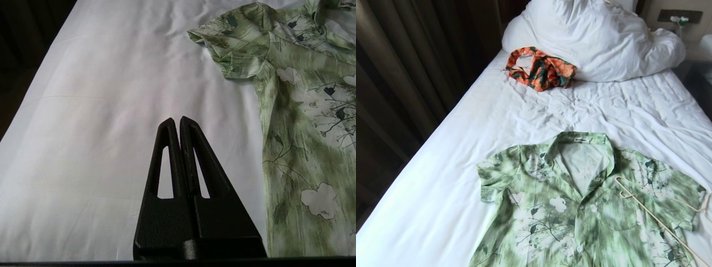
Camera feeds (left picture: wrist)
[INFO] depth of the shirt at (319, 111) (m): 0.380
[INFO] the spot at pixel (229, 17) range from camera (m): 0.493
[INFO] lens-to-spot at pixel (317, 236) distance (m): 0.276
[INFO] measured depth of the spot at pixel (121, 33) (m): 0.440
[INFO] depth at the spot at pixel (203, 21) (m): 0.520
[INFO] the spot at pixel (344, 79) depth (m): 0.434
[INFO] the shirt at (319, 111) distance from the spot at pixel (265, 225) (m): 0.205
